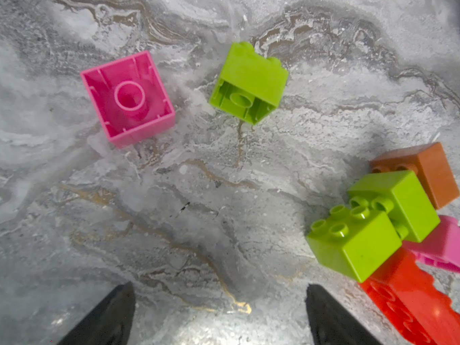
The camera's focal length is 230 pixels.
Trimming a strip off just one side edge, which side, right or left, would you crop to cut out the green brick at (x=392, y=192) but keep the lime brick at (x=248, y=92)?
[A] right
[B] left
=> [A] right
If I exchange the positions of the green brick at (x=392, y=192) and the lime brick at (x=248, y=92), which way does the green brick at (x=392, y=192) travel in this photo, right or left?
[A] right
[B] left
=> [B] left
